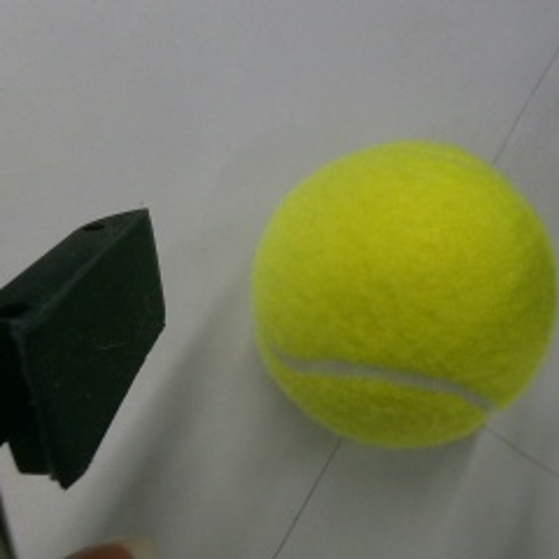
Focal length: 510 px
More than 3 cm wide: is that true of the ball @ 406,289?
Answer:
Yep
